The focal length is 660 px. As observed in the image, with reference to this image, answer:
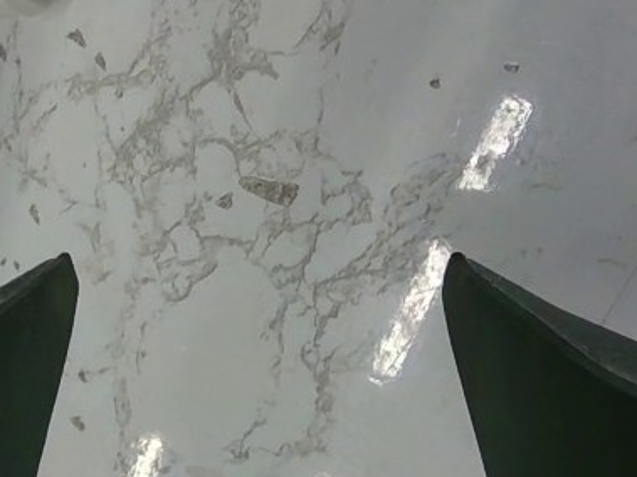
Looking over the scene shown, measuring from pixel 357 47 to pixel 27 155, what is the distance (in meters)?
0.191

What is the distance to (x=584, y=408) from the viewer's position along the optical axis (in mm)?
91

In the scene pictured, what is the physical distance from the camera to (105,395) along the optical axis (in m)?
0.304

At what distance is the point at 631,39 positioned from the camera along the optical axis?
16.7cm

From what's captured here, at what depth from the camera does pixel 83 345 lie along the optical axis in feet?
1.011

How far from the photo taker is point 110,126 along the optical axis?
27.8cm

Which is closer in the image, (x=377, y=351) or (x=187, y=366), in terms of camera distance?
(x=377, y=351)

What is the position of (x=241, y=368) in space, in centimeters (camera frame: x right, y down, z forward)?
(-3.0, 4.9, 25.5)

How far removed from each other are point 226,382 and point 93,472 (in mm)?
107

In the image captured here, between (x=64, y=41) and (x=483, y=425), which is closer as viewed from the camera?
(x=483, y=425)

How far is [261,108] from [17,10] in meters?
0.137

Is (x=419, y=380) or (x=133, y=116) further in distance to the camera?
(x=133, y=116)

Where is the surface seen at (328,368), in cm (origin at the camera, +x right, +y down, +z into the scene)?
(0.3, 4.5, 23.2)

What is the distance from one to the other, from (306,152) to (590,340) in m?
0.139

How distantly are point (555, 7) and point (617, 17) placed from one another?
0.016 metres

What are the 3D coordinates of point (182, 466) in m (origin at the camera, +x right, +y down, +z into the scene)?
(-0.058, 0.095, 0.280)

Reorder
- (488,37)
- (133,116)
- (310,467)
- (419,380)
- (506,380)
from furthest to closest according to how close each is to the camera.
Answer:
1. (133,116)
2. (310,467)
3. (419,380)
4. (488,37)
5. (506,380)

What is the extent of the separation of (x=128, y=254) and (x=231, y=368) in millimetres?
70

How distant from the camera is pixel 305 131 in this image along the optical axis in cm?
22.4

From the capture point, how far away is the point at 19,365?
116 mm

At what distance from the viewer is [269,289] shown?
24.2cm

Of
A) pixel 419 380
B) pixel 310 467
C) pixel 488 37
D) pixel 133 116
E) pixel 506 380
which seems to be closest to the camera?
pixel 506 380

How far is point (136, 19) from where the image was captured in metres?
0.261
